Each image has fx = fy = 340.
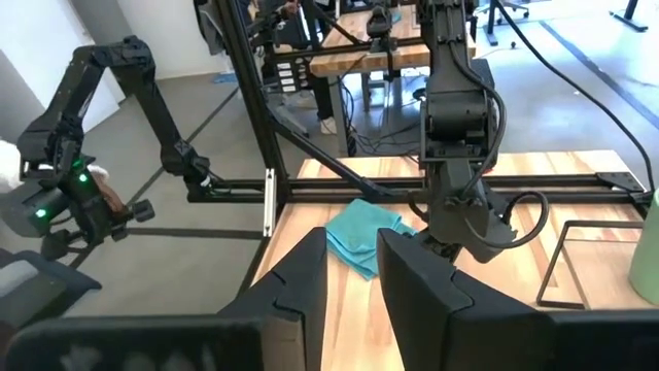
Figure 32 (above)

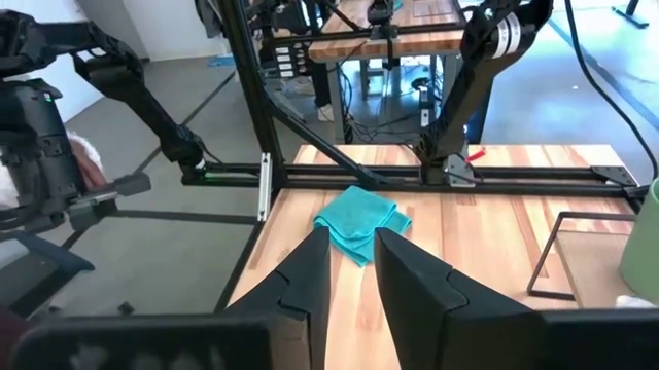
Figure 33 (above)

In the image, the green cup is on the right.
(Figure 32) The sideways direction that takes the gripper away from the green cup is left.
